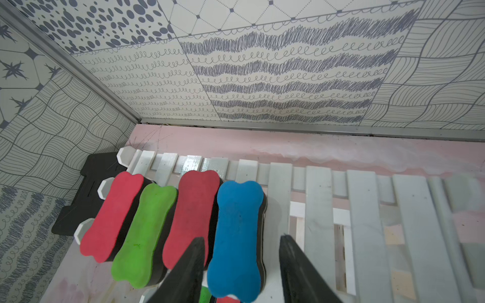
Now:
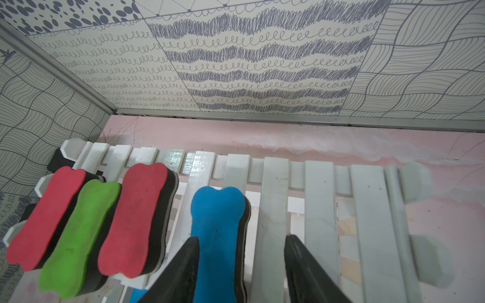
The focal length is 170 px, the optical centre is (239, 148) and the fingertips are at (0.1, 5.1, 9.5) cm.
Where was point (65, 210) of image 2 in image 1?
[128, 210]
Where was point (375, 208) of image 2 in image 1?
[422, 216]
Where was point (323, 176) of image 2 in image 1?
[366, 185]
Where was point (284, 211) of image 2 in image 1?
[330, 216]
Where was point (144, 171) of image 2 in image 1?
[198, 177]
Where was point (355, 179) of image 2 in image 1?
[398, 189]
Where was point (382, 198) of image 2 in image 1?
[428, 207]
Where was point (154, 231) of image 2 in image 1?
[211, 232]
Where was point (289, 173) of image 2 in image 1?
[332, 181]
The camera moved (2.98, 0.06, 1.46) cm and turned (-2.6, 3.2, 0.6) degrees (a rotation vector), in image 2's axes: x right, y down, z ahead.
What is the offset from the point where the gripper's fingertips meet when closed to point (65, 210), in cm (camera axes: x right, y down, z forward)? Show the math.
In image 1: (128, 210)
Lens distortion: small
Without the rotation = (128, 210) rotated by (2.6, -3.2, -0.6) degrees = (116, 205)
Disparity in x = 116 - 65 = 51 px
Pixels from centre = 116 - 239 = -123 px
Depth = (focal length · move right - pixels from centre · move ahead) / disparity = (170 · 2.98 - (-123) · 1.46) / 51 = (506.6 - (-179.58)) / 51 = 686.18 / 51 = 13.5 cm
Right of the camera ≈ -13.9 cm
Down from the camera ≈ 4.6 cm
Offset = (right, down, depth) - fingertips = (-13.9, 4.6, 13.5) - (0.1, 5.1, 9.5) = (-14.0, -0.5, 4.0) cm
Is that point where the fingertips would close? no
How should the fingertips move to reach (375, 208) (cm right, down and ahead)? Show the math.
In image 1: (422, 216)
Lens distortion: small
Without the rotation = (422, 216) rotated by (2.6, -3.2, -0.6) degrees = (401, 202)
Disparity in x = 401 - 375 = 26 px
Pixels from centre = 401 - 239 = 162 px
Depth = (focal length · move right - pixels from centre · move ahead) / disparity = (170 · 2.98 - 162 · 1.46) / 26 = (506.6 - 236.52) / 26 = 270.08 / 26 = 10.4 cm
Right of the camera ≈ 8.3 cm
Down from the camera ≈ 3.4 cm
Offset = (right, down, depth) - fingertips = (8.3, 3.4, 10.4) - (0.1, 5.1, 9.5) = (8.2, -1.7, 0.9) cm
Is that point where the fingertips would close? no
